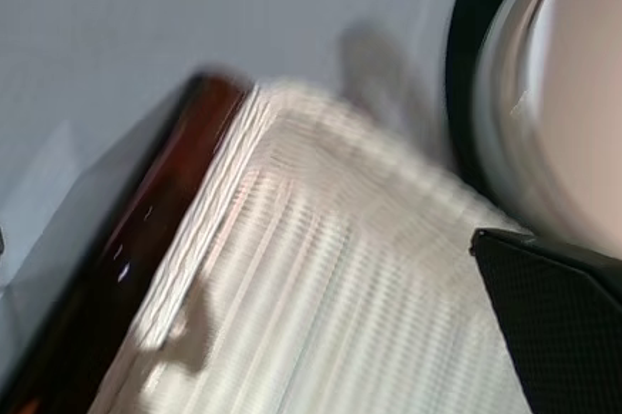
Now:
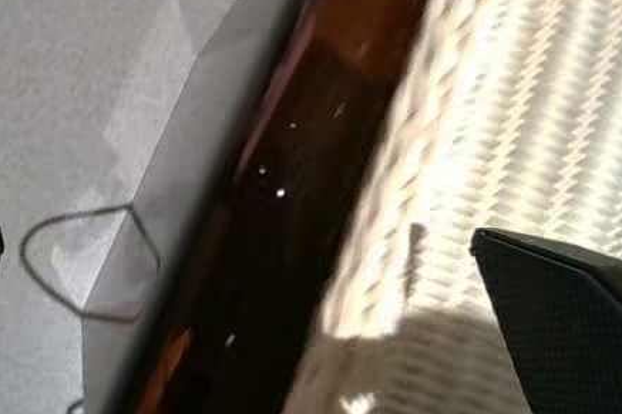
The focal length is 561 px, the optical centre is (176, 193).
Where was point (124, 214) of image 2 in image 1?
[1, 294]
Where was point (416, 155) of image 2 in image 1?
[173, 292]
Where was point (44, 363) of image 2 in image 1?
out of view
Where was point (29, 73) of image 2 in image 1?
out of view
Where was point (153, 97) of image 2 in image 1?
[38, 201]
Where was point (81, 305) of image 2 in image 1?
out of view
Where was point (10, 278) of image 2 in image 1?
out of view
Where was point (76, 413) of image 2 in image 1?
out of view
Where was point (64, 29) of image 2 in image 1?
out of view
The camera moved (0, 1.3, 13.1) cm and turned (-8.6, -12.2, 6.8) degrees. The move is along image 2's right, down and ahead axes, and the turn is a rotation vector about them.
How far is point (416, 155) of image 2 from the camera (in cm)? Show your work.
Same point in image 1: (173, 292)
Lens distortion: small
Without the rotation = (173, 292) rotated by (8.6, 12.2, -6.8) degrees = (300, 200)
Disparity in x = 300 - 416 = -116 px
Pixels from centre = 300 - 176 = 124 px
Depth = (focal length * move right - pixels from centre * move ahead) / disparity = (561 * 0 - 124 * 13.1) / (-116) = (0 - 1624.4) / (-116) = -1624.4 / (-116) = 14.0 cm
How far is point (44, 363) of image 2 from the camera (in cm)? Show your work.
Same point in image 1: out of view, so can't triangulate
Depth ≈ 52.3 cm
